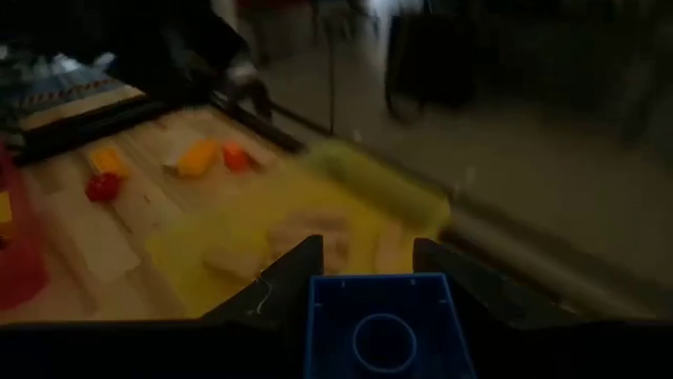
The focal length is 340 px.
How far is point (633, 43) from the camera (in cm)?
221.4
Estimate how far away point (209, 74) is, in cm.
23.4
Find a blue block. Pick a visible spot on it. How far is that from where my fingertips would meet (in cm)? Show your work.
Where the fingertips would meet: at (372, 248), depth ≈ 10.9 cm
Blue block: at (380, 332), depth ≈ 7.6 cm
Forward = object depth − fingertip depth = 7.6 − 10.9 = -3.3 cm
Right of the fingertips ≈ -0.1 cm
Down from the fingertips ≈ 1.3 cm
Distance = √(forward² + right² + down²) = √((-3.3)² + (-0.1)² + 1.3²) = 3.5 cm
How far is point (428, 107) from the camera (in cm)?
252.5
